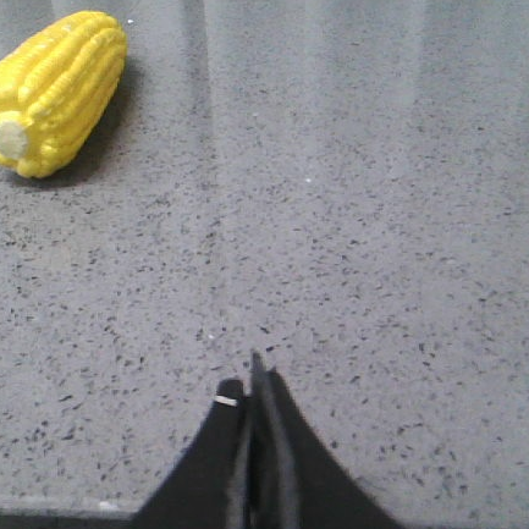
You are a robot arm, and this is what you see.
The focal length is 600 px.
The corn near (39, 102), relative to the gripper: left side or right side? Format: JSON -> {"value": "left"}
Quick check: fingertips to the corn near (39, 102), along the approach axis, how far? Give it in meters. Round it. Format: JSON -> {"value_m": 0.16}
